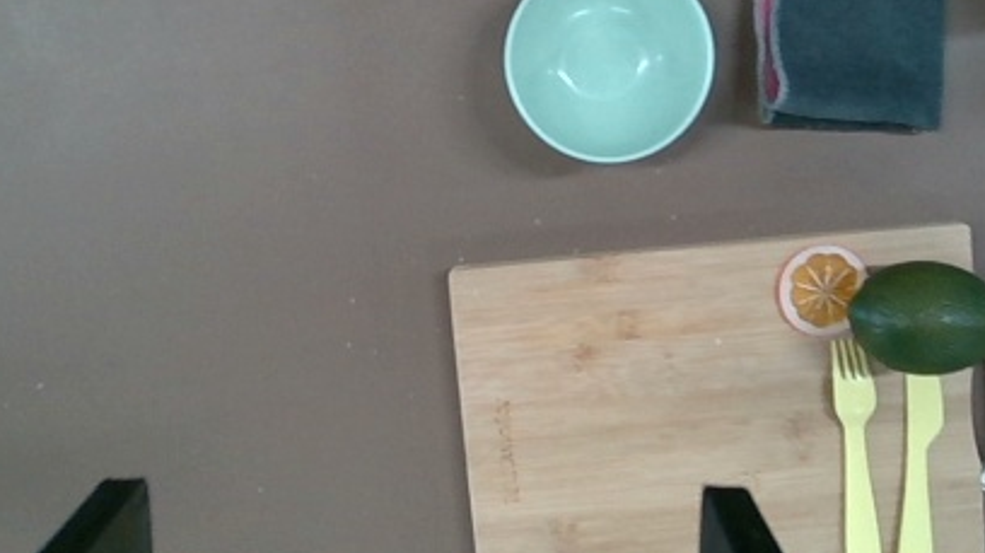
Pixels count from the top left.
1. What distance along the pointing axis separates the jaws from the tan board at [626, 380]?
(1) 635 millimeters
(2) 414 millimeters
2
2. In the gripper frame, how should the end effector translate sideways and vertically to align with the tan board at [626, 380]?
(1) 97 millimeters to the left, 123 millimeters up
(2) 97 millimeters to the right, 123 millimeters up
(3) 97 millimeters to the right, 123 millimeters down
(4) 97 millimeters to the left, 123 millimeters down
3
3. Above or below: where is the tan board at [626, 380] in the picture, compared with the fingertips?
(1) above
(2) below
1
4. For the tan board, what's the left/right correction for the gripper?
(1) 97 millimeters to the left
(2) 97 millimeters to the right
2
